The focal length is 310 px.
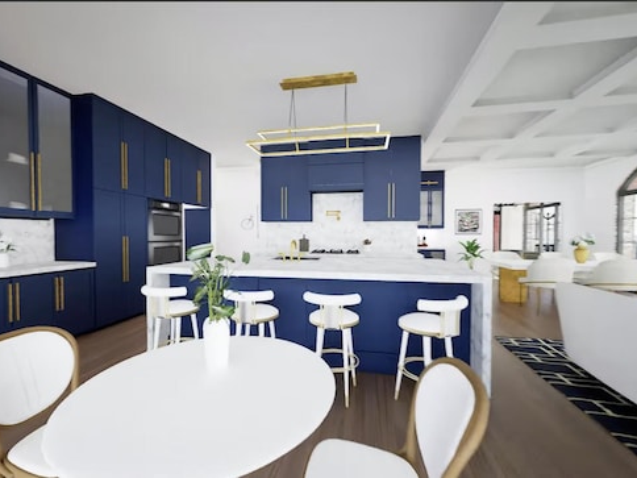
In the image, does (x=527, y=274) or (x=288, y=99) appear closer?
(x=288, y=99)

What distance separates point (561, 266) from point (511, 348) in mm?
1886

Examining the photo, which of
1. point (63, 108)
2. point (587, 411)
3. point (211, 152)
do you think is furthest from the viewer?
point (211, 152)

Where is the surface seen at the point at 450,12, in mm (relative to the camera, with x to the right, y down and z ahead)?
(223, -382, 526)

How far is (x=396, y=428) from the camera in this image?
1870 mm

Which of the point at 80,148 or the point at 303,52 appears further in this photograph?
the point at 80,148

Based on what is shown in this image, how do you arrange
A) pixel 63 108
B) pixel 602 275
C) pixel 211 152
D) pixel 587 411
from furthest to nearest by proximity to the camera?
pixel 211 152, pixel 602 275, pixel 63 108, pixel 587 411

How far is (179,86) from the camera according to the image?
291 cm

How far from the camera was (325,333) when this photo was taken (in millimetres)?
2641

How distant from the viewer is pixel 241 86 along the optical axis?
2.95m

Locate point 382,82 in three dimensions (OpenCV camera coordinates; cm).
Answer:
(60, -149, 294)

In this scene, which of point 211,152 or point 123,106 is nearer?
point 123,106

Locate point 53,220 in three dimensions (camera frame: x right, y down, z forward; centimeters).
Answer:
(-304, -21, 346)

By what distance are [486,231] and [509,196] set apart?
0.92m

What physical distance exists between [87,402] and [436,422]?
3.63ft

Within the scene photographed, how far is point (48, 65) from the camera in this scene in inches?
102

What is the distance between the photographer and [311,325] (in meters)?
2.63

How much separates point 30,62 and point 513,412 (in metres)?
4.63

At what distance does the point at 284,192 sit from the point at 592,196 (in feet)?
21.3

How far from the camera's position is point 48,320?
9.50 feet

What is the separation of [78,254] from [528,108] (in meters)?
5.06

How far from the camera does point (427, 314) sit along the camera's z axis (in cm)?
233

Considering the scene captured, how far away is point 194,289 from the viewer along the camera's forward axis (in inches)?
109
